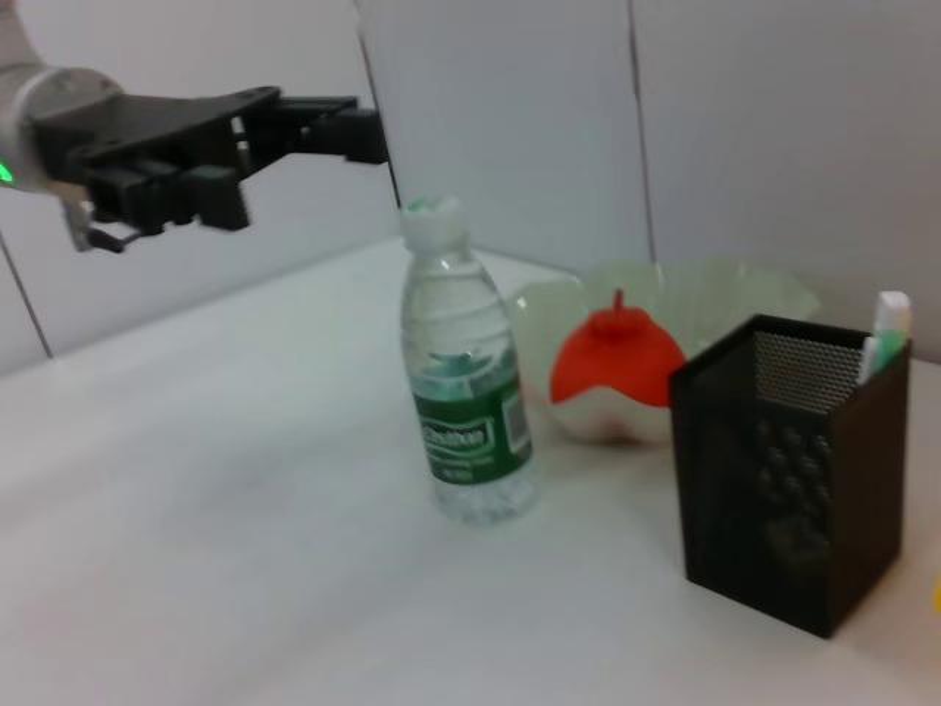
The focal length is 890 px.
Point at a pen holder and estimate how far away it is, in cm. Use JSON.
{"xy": [791, 452], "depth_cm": 34.7}
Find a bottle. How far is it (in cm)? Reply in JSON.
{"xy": [459, 352], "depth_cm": 45.0}
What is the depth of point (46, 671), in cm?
44.6
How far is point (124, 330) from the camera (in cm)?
90.4
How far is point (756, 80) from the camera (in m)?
0.58
